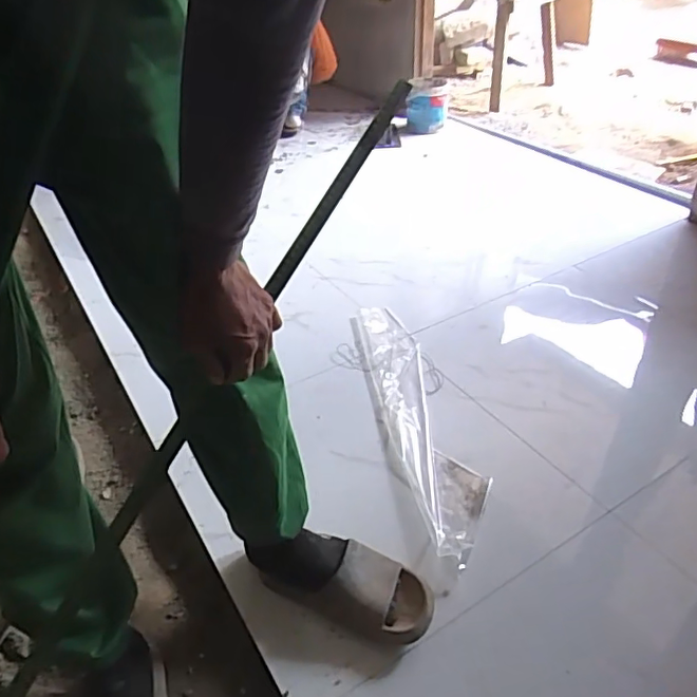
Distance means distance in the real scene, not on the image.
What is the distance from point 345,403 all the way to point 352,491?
0.229m

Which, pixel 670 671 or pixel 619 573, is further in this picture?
pixel 619 573

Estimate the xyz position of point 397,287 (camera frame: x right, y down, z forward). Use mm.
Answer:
(137, -169, 1665)

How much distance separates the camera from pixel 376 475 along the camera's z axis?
3.611 ft

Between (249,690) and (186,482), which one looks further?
(186,482)

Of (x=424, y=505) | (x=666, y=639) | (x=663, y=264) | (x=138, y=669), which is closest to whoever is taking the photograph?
(x=138, y=669)

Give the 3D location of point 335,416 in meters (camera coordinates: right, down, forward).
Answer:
(-0.027, 0.140, 1.232)

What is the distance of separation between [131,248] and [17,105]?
0.168 metres

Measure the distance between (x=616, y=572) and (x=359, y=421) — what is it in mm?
762

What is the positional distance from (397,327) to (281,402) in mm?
717

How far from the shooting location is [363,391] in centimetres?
129.9

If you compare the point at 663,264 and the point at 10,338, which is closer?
the point at 10,338

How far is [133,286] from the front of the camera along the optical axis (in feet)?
2.181

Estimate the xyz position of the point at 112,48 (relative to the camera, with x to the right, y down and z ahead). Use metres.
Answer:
(-0.207, -0.263, 0.524)

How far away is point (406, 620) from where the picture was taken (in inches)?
33.33

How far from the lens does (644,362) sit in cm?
229.8

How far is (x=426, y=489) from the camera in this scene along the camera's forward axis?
1060mm

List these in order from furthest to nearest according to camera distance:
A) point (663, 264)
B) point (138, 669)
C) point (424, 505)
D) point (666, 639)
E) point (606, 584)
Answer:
1. point (663, 264)
2. point (606, 584)
3. point (666, 639)
4. point (424, 505)
5. point (138, 669)

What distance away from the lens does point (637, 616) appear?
1.311 meters

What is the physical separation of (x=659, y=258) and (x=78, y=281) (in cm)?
179.1

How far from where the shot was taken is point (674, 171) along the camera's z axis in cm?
233.5

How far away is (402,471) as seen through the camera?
1098mm

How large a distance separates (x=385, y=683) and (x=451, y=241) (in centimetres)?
185.1
